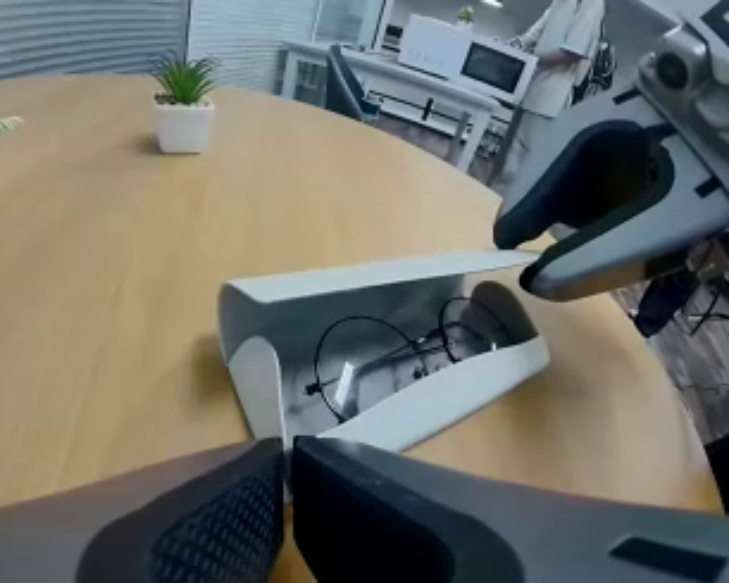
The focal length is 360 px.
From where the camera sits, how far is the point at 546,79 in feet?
4.928

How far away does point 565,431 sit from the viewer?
184mm

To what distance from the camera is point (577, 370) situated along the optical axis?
0.751 ft

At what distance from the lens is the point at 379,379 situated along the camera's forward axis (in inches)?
6.40

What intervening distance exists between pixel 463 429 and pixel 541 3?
5.542 m

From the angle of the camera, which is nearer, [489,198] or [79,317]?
[79,317]

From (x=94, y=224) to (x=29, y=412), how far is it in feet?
0.432

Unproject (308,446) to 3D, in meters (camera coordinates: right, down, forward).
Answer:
(-0.016, 0.047, 0.104)

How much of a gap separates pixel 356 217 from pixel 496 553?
0.254 meters

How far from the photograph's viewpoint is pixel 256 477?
3.38 inches

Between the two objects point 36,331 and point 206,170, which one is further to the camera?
point 206,170

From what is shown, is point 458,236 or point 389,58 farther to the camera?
point 389,58

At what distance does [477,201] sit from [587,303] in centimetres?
16.5

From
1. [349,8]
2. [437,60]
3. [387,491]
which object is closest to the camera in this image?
[387,491]

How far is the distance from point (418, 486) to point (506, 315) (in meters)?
0.156

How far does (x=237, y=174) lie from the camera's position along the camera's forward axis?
283mm

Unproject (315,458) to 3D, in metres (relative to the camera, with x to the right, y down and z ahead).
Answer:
(-0.013, 0.049, 0.099)

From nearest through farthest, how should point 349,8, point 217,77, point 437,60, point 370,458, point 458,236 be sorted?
point 370,458
point 458,236
point 217,77
point 437,60
point 349,8

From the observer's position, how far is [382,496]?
0.244 ft

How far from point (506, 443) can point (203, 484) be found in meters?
0.142

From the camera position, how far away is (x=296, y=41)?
1.467m

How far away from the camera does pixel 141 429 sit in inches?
4.39

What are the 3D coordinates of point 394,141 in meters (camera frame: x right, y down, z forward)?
(0.048, -0.215, 0.502)
